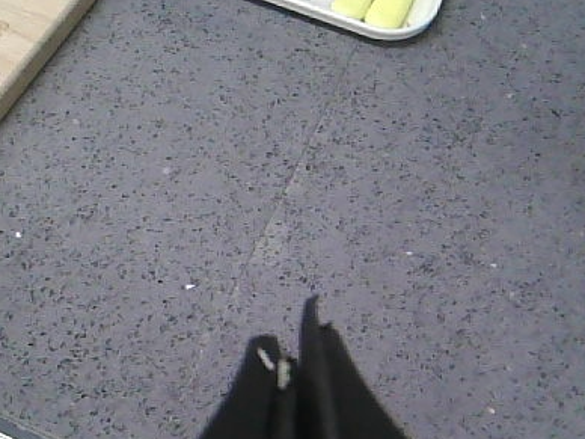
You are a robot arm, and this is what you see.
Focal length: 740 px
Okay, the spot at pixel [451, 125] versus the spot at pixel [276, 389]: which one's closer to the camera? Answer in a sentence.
That would be the spot at pixel [276, 389].
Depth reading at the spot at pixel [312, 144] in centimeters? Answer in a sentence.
The depth is 40.5 cm.
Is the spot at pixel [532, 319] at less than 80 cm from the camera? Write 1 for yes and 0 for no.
1
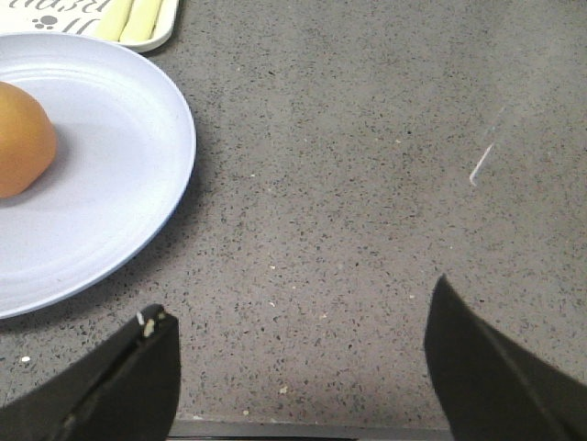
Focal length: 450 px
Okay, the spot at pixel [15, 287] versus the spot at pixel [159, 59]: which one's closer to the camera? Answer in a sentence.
That would be the spot at pixel [15, 287].
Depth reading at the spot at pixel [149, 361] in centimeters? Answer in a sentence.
The depth is 9.6 cm.
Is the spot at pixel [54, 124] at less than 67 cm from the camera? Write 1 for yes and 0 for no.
1
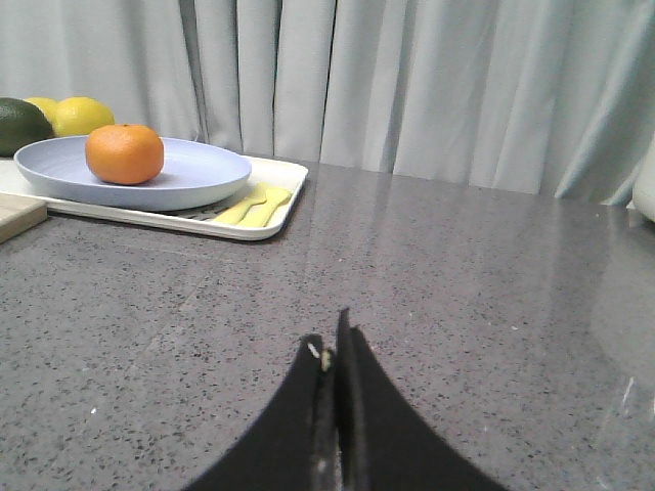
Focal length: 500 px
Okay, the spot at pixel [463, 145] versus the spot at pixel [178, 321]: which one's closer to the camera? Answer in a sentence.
That would be the spot at pixel [178, 321].
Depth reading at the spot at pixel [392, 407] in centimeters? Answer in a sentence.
The depth is 8.1 cm.
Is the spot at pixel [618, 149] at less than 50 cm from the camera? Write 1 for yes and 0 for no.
0
